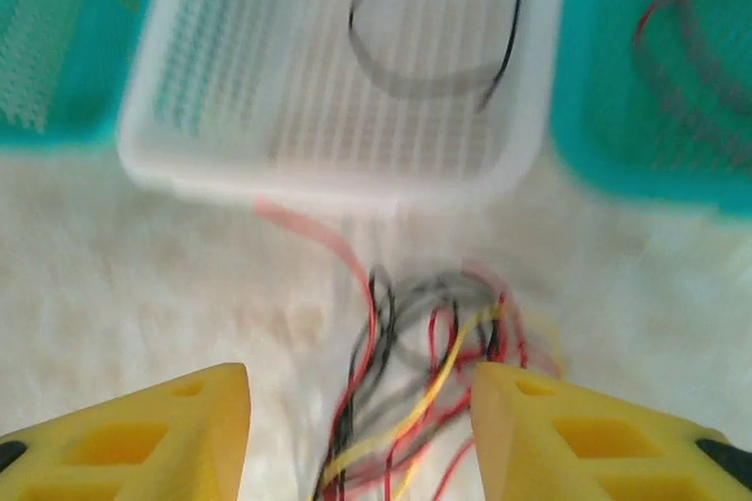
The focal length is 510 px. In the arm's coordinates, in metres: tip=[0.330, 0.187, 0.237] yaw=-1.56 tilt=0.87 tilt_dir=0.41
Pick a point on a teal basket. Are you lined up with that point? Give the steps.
Teal basket: at (669, 122)
Where the gripper would land if lowered vertically: (525, 374)
Offset right in the image ~ 0.096 m
Offset up in the image ~ 0.136 m
Image right, in the arm's axes = (cos(yaw), sin(yaw)) = (cos(-1.56), sin(-1.56)) = (0.011, -1.000)
Image up, in the arm's axes = (-sin(yaw), cos(yaw)) = (1.000, 0.011)
Move = offset right * image right + offset up * image up = 0.096 * (0.011, -1.000) + 0.136 * (1.000, 0.011) = (0.137, -0.095) m
Goal = tip + move = (0.330, 0.187) + (0.137, -0.095) = (0.467, 0.092) m
Length of the move = sqrt(0.137**2 + (-0.095)**2) = 0.167 m
Lined up (within 0.02 m)? 0.167 >= 0.02, so no
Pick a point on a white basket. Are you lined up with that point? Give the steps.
White basket: at (251, 102)
Where the gripper would land if lowered vertically: (525, 374)
Offset right in the image ~ -0.184 m
Offset up in the image ~ 0.206 m
Image right, in the arm's axes = (cos(yaw), sin(yaw)) = (cos(-1.56), sin(-1.56)) = (0.011, -1.000)
Image up, in the arm's axes = (-sin(yaw), cos(yaw)) = (1.000, 0.011)
Move = offset right * image right + offset up * image up = -0.184 * (0.011, -1.000) + 0.206 * (1.000, 0.011) = (0.204, 0.186) m
Goal = tip + move = (0.330, 0.187) + (0.204, 0.186) = (0.534, 0.373) m
Length of the move = sqrt(0.204**2 + 0.186**2) = 0.276 m
Lined up (within 0.02 m)? 0.276 >= 0.02, so no
